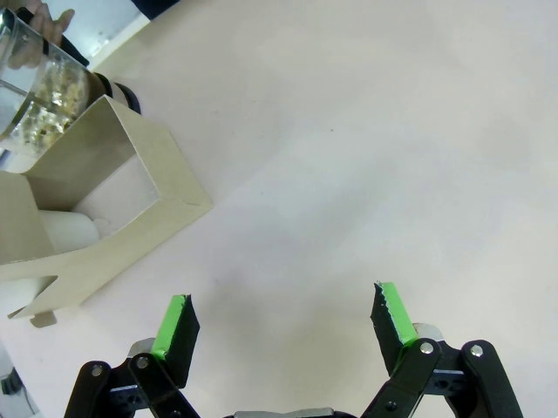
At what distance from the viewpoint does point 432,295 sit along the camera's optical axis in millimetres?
224

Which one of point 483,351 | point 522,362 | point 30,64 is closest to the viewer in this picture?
point 483,351

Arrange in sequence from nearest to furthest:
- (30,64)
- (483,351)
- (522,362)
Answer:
(483,351)
(30,64)
(522,362)

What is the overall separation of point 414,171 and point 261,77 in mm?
149

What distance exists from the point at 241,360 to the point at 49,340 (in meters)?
0.228

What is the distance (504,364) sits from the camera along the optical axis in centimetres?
20.9

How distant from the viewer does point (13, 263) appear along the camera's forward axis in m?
0.118

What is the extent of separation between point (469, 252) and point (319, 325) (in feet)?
0.441

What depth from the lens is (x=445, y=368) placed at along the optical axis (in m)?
0.081

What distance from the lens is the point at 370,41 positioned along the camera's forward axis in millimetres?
245

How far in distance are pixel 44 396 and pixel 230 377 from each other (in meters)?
0.264

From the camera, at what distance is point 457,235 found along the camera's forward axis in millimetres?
224

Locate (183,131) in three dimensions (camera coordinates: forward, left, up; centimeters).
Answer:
(26.0, 8.3, 7.2)

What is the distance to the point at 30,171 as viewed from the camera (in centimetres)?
17.4

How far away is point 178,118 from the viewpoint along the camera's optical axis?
262mm

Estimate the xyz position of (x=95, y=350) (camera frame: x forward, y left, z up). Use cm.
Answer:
(25.7, 18.2, -13.6)

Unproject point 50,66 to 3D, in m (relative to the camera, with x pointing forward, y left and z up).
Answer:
(0.156, 0.153, 0.099)

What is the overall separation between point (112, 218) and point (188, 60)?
16.3 cm

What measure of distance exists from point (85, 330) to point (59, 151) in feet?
0.599

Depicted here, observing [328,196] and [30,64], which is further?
[328,196]

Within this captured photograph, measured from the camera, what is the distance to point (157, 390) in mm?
79

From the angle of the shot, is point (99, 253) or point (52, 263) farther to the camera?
point (99, 253)

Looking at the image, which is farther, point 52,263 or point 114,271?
point 114,271
